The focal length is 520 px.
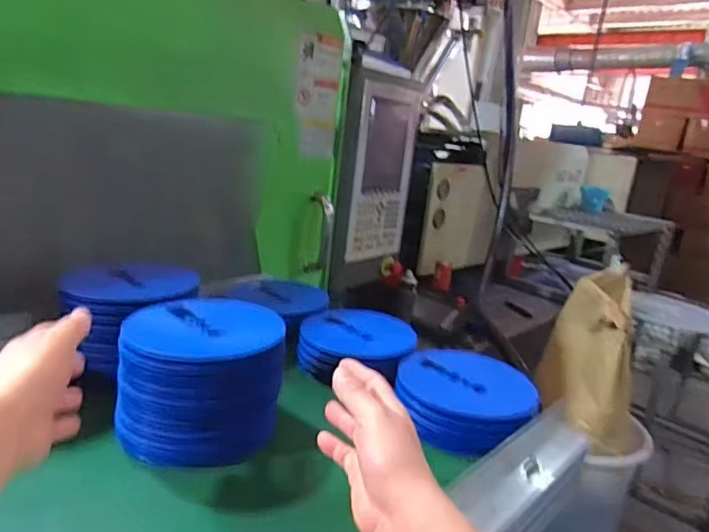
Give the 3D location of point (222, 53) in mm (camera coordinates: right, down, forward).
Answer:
(-243, -393, 961)

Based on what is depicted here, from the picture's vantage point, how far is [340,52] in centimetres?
117.3

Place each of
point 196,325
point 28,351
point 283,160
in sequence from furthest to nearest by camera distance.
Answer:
point 283,160, point 196,325, point 28,351

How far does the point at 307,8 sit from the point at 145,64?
37.4 centimetres

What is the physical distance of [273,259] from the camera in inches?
46.98

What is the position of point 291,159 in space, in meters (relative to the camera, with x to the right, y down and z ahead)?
(-0.138, -0.234, 1.144)

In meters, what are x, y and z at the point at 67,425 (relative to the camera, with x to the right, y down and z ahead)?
(-0.227, 0.126, 0.410)

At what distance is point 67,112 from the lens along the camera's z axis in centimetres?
81.8

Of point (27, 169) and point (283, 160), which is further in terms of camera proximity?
point (283, 160)

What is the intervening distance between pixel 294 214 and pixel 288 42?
365 millimetres

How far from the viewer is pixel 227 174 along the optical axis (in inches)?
39.18

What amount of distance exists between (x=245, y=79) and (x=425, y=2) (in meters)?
1.413

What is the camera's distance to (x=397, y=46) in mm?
2200

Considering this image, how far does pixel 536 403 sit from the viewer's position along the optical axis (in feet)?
2.062

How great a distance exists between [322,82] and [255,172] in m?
0.272

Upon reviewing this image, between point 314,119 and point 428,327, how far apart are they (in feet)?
2.875

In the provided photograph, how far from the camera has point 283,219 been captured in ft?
3.868

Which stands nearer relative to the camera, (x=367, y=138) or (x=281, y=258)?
(x=281, y=258)

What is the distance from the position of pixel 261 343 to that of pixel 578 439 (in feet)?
1.351

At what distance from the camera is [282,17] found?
1.023 meters

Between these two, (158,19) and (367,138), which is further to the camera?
(367,138)

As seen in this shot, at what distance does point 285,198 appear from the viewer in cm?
116.4

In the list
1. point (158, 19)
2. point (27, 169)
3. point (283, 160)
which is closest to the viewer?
point (27, 169)
